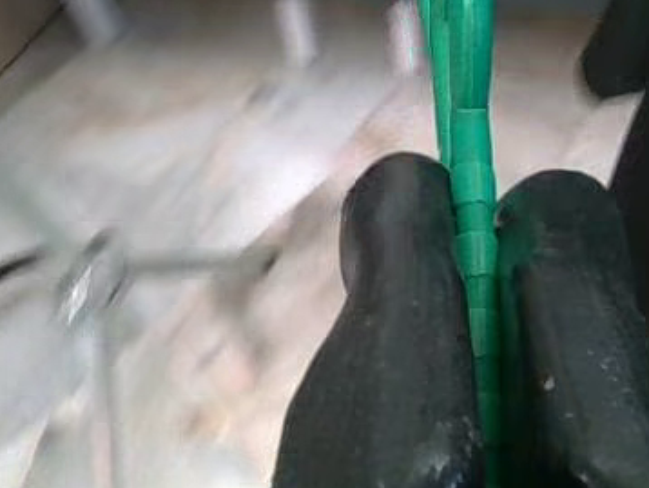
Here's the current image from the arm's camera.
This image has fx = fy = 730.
**Question:** Given 0.2 m, is pixel (532, 211) nearer the camera than that?
**Answer:** Yes

**Question:** Can you see whether pixel (285, 4) or pixel (542, 245) is farther from the camera?
**Answer:** Pixel (285, 4)

**Question:** Is the distance from the camera to pixel (243, 481) smaller than the distance from the camera to pixel (314, 33)?
**Answer:** Yes

**Question:** Tell me whether pixel (590, 311) is closer to the camera than pixel (361, 149).
**Answer:** Yes

